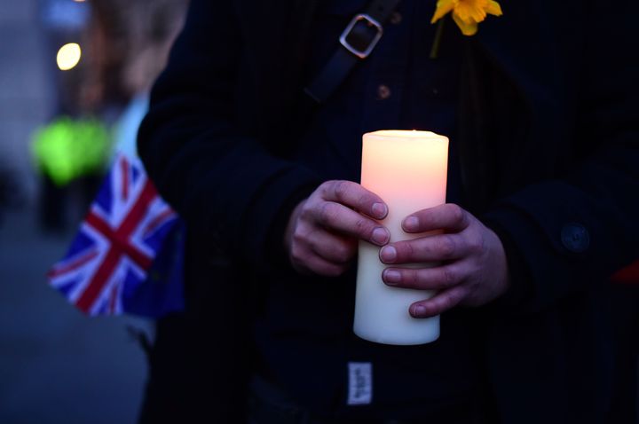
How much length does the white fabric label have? 4.2 cm.
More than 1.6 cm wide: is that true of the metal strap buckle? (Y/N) Y.
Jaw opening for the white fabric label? 2.3 cm.
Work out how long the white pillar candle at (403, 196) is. 18.3 cm.
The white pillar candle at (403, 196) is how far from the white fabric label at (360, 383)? 25.0 cm.
